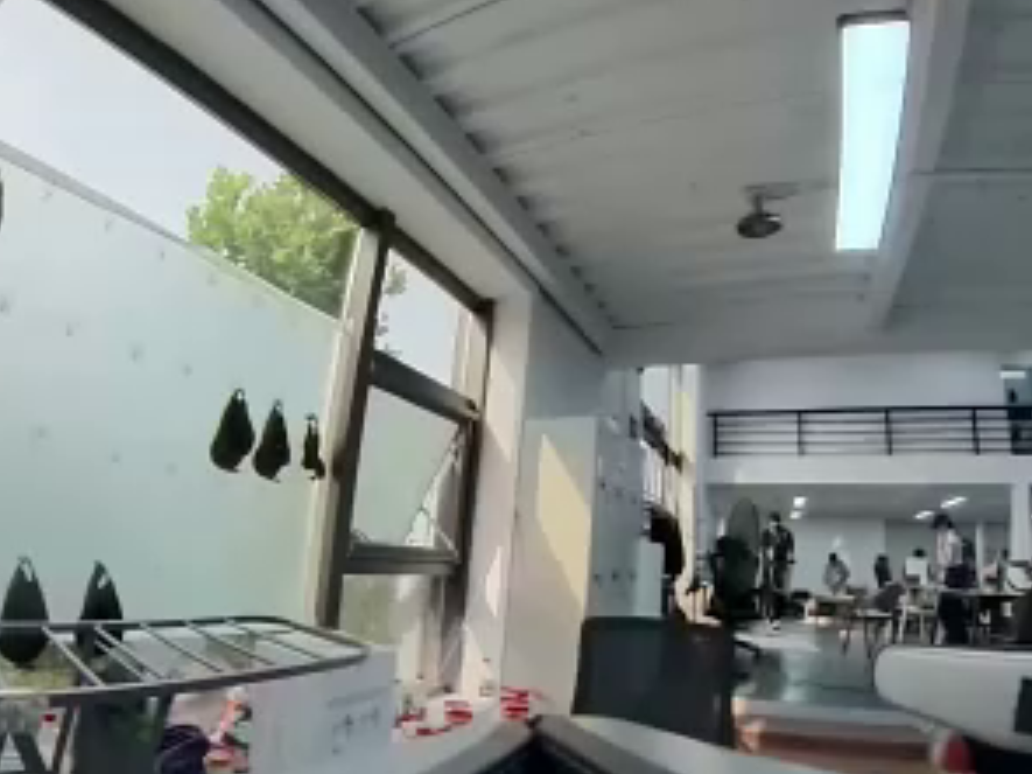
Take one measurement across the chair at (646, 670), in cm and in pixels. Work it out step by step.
Real size ≈ 48.3 cm
Opposite edges: (577, 662), (737, 682)
Apparent size = √((737 - 577)² + (682 - 662)²) = 161 px
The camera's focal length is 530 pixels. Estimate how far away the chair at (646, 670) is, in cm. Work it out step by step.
Distance = focal length × real size / apparent size = 530 × 48.3 / 161 = 159.0 cm
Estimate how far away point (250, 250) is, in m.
1.706
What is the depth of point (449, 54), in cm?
167.0
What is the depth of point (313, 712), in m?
1.210
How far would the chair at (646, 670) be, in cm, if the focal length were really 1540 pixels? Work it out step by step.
Distance = focal length × real size / apparent size = 1540 × 48.3 / 161 = 462.0 cm
